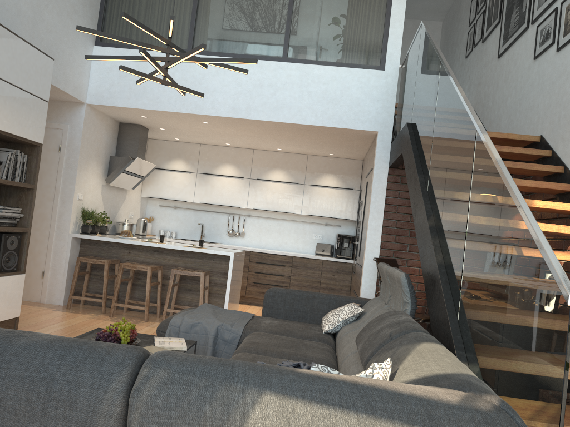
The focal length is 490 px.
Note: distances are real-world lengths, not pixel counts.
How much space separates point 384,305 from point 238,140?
421cm

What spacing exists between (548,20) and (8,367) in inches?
197

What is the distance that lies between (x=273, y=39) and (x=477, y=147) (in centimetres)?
397

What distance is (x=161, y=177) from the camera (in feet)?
25.9

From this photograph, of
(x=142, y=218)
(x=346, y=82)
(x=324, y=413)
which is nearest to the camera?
(x=324, y=413)

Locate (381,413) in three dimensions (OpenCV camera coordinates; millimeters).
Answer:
(247, 513, 1262)

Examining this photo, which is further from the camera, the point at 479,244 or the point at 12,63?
the point at 12,63

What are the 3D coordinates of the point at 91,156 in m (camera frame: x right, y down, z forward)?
(-2.41, -0.71, 6.13)

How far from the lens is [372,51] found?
5.67 m

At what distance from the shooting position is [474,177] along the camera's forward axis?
7.70 feet

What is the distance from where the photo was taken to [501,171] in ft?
6.46

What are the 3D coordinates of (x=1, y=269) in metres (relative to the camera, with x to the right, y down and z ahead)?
(-2.42, 0.48, 4.21)

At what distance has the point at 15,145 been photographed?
4.51 metres

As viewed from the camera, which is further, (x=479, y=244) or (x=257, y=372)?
(x=479, y=244)

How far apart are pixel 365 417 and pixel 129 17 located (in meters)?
2.49

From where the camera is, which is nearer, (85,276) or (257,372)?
(257,372)

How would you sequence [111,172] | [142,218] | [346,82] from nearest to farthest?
[346,82], [111,172], [142,218]

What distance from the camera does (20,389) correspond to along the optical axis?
4.30 ft

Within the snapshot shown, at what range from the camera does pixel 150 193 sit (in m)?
7.89

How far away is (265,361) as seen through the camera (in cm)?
277

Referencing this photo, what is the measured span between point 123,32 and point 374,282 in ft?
13.7

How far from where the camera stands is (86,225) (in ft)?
19.6

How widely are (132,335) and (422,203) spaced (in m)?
2.06
